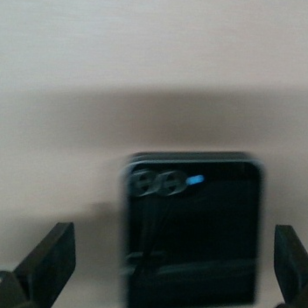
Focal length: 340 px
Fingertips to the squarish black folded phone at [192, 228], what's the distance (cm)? It measures 0.8 cm.
